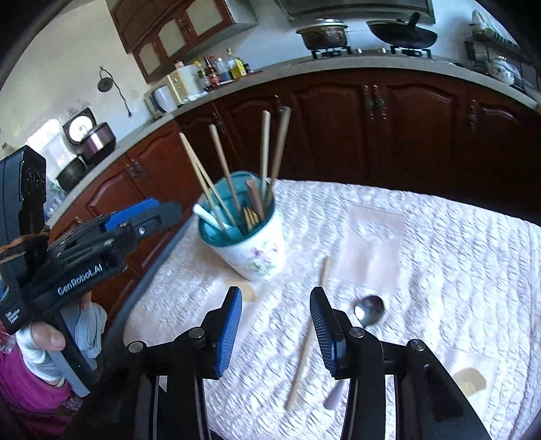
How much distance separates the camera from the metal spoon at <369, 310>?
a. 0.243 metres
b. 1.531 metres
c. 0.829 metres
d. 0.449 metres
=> a
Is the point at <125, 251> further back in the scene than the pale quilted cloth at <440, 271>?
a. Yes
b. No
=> b
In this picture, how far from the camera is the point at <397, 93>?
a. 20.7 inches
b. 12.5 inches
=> a
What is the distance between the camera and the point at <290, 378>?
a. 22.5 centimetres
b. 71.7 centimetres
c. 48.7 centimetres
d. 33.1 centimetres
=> a
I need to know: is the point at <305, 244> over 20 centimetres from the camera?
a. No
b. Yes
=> b
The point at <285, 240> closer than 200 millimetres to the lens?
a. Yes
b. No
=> b
